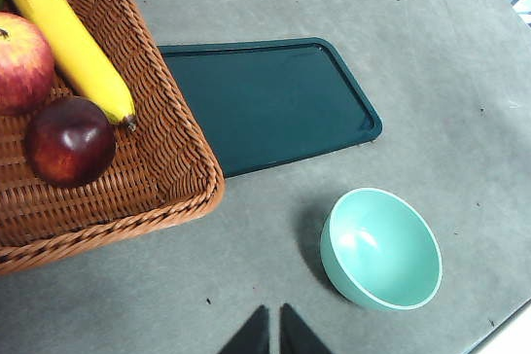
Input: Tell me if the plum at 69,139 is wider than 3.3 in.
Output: No
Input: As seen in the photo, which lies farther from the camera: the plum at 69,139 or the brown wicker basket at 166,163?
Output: The brown wicker basket
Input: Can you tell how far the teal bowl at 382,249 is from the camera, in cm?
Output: 46.0 cm
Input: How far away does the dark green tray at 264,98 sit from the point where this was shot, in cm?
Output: 50.2 cm
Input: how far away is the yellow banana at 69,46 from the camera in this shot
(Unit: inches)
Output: 14.4 in
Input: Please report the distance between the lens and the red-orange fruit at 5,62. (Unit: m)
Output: 0.311 m
